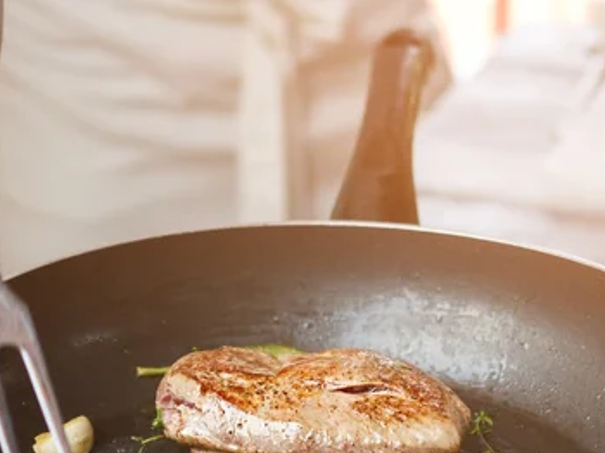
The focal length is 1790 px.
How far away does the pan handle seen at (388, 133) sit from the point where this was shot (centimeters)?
around 73.4 centimeters
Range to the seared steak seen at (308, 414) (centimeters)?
around 64.5 centimeters
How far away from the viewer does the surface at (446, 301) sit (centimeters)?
around 73.2 centimeters
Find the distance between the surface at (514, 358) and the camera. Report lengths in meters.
around 0.710 meters
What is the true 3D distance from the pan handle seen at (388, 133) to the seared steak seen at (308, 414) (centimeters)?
around 14.6 centimeters
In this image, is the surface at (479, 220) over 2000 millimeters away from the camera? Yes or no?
no
